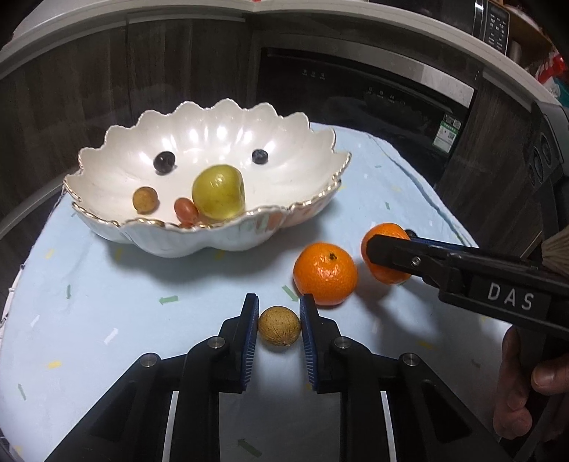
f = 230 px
Prompt: Under 9 inches from the camera, the surface at <231, 146>?
Response: no

Prompt: How far from the camera would you say the surface at <257, 262> is? (in inches) Tell me briefly.
Response: 7.0 inches, roughly.

Prompt: In this picture, how far from the camera is the surface at <334, 202>? (in inches) Tell me briefly.
Response: Estimated at 9.9 inches.

Prompt: depth from camera for the surface at <250, 277>
(in inches) Answer in a sentence.
Response: I'd estimate 6.6 inches.

Prompt: The surface at <163, 254> vs the surface at <239, 187>: is the first one nearer the camera?
Response: yes

